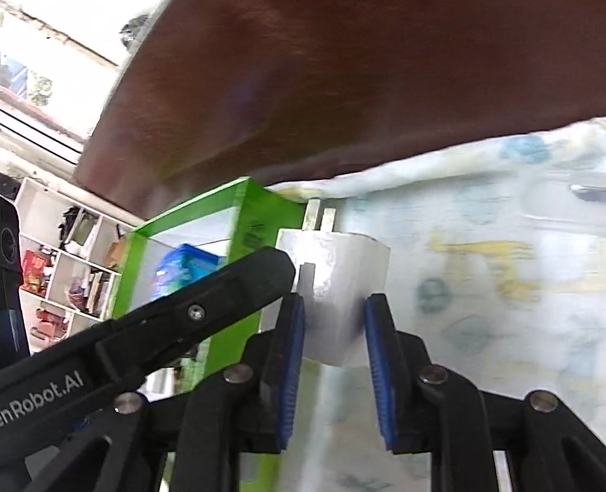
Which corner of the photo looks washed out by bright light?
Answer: The top left corner looks washed out by bright light.
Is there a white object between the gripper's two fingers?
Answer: Yes, a white object is between the gripper's fingers.
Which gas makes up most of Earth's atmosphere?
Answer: Nitrogen
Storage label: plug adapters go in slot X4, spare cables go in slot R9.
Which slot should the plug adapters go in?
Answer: Slot X4
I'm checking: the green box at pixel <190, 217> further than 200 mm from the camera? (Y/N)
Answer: Y.
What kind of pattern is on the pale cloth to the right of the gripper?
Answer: It has faint yellow animal-like shapes and blue-green blobs on a pale background.
